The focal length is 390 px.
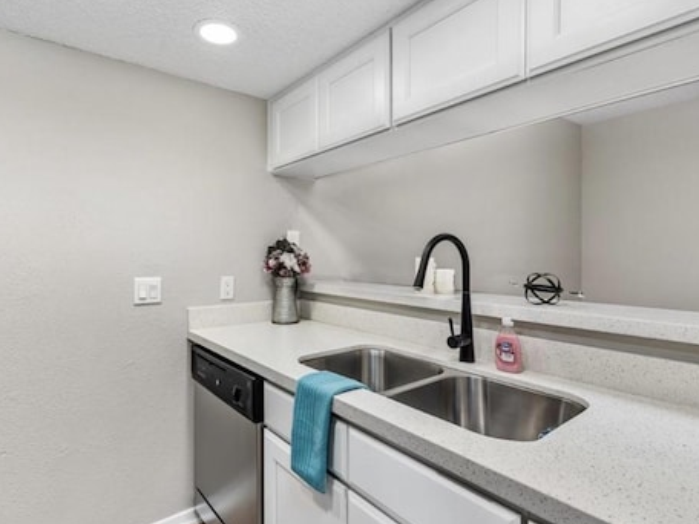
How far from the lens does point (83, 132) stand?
1546 millimetres

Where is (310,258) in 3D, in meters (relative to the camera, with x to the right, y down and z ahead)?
(-0.26, -0.03, 2.38)

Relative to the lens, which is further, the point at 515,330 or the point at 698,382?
the point at 515,330

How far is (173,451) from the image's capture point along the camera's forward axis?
1837 mm

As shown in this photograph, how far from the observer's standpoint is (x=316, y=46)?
1.62 meters

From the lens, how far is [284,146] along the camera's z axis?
2.04 meters

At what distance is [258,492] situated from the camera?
139 cm

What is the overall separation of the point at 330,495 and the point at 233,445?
1.92 feet

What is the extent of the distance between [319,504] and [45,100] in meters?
1.85

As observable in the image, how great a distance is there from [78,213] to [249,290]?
3.00 feet

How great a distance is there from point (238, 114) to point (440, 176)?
134 cm

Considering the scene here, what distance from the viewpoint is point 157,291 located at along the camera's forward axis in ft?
5.81

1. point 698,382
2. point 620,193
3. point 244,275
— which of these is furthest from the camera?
point 620,193

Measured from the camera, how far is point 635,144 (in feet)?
8.14

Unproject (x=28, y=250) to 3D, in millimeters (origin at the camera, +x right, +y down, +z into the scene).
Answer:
(-1313, -47, 1415)

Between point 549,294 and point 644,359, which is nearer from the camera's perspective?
point 644,359

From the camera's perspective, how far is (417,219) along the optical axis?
8.52 ft

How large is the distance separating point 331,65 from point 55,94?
46.9 inches

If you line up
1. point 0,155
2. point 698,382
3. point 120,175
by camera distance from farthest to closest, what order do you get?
point 120,175 → point 0,155 → point 698,382

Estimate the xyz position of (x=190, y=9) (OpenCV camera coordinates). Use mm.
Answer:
(-582, -914, 1320)

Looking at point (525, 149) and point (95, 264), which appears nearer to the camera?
point (95, 264)

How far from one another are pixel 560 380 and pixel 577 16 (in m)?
1.02

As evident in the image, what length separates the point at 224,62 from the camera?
1.70m
